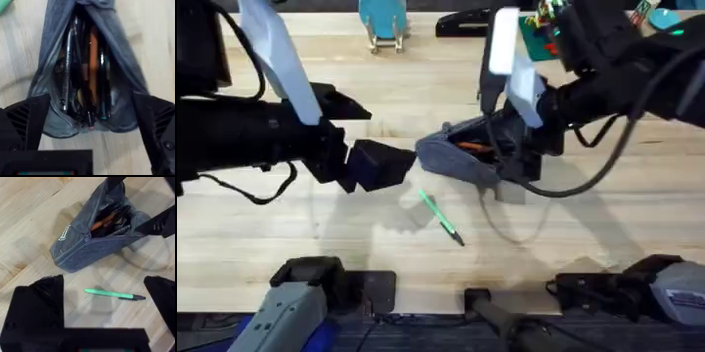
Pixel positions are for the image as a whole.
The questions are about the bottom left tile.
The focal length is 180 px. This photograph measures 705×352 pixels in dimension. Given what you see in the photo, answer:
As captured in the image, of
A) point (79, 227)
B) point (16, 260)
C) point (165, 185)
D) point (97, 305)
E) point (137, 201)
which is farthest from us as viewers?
point (165, 185)

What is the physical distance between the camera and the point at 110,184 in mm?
363

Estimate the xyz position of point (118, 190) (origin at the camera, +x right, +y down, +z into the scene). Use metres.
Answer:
(0.069, -0.167, 0.410)

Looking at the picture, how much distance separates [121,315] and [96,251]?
0.531ft

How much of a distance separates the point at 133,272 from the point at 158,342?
167 millimetres

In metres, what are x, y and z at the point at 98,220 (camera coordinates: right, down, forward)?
(0.024, -0.099, 0.408)

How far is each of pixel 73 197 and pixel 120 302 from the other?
0.912ft

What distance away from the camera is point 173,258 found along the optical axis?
0.488 meters

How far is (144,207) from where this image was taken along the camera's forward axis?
1.636ft

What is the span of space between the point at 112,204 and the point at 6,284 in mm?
302

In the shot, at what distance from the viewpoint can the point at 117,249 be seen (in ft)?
1.278

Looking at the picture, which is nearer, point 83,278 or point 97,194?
point 97,194

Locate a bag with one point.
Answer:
(91, 253)

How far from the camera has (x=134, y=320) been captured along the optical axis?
0.419 meters

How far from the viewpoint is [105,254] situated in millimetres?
386

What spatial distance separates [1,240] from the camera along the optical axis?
0.370 m

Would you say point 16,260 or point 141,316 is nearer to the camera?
point 16,260

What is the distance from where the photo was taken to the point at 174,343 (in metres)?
0.435
